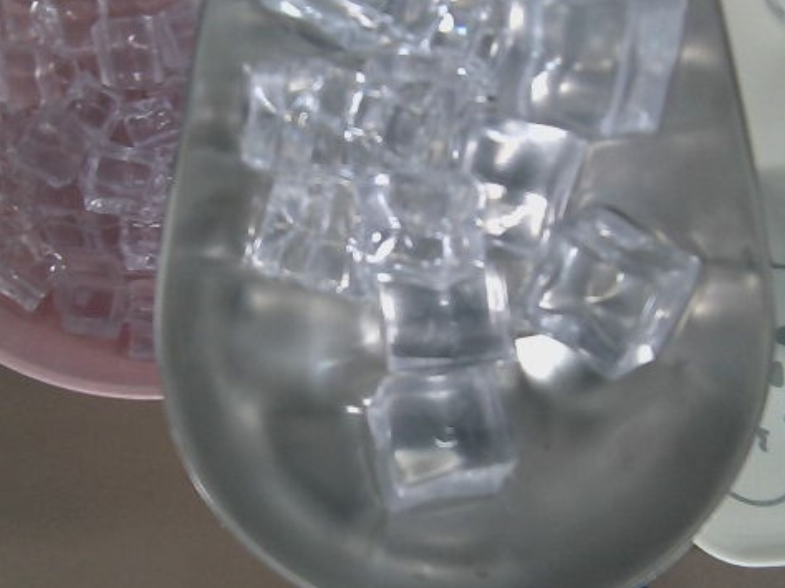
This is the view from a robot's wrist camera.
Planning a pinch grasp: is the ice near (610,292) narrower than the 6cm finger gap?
Yes
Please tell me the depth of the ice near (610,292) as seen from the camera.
141mm.
